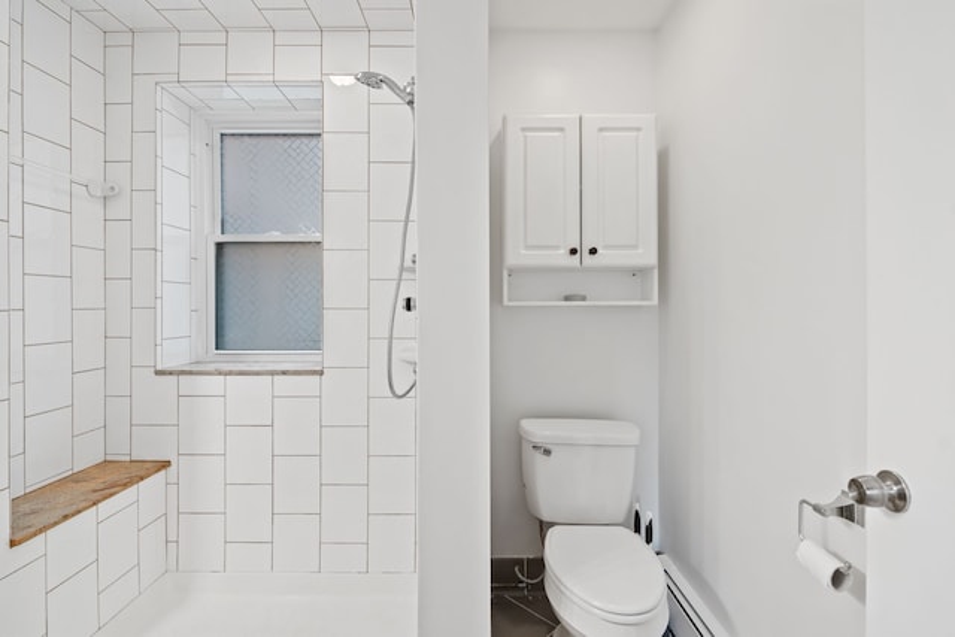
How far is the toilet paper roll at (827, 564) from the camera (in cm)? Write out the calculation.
Edges: (796, 549), (848, 583)
Physical size ≈ 11.9 cm
Apparent size = √((848 − 796)² + (583 − 549)²) = 62 px
Focal length ≈ 530 px
Distance = focal length × physical size / apparent size = 530 × 11.9 / 62 = 101.7 cm
